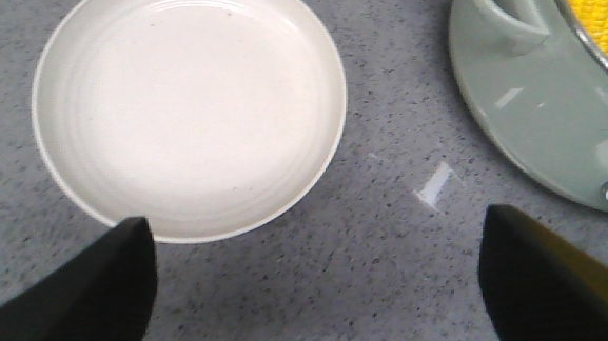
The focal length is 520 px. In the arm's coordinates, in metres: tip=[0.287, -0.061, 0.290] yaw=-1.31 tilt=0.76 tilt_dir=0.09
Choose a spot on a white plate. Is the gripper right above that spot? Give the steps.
White plate: pixel (189, 94)
Spot straight below the gripper: (249, 289)
Error right in the picture ~ -0.048 m
Error up in the picture ~ 0.123 m
Picture right, in the arm's axes = (cos(yaw), sin(yaw)) = (cos(-1.31), sin(-1.31)) = (0.258, -0.966)
Picture up, in the arm's axes = (-sin(yaw), cos(yaw)) = (0.966, 0.258)
Move = error right * picture right + error up * picture up = -0.048 * (0.258, -0.966) + 0.123 * (0.966, 0.258) = (0.106, 0.078) m
Target = tip + move = (0.287, -0.061) + (0.106, 0.078) = (0.393, 0.017) m
Distance to move = sqrt(0.106**2 + 0.078**2) = 0.132 m
Lined up (within 0.02 m)? 0.132 >= 0.02, so no
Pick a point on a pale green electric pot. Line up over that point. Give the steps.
Pale green electric pot: pixel (580, 121)
Spot straight below the gripper: (249, 289)
Error right in the picture ~ 0.173 m
Error up in the picture ~ 0.088 m
Picture right, in the arm's axes = (cos(yaw), sin(yaw)) = (cos(-1.31), sin(-1.31)) = (0.258, -0.966)
Picture up, in the arm's axes = (-sin(yaw), cos(yaw)) = (0.966, 0.258)
Move = error right * picture right + error up * picture up = 0.173 * (0.258, -0.966) + 0.088 * (0.966, 0.258) = (0.130, -0.144) m
Target = tip + move = (0.287, -0.061) + (0.130, -0.144) = (0.417, -0.205) m
Distance to move = sqrt(0.130**2 + (-0.144)**2) = 0.194 m
Already lined up (within 0.02 m)? 0.194 >= 0.02, so no
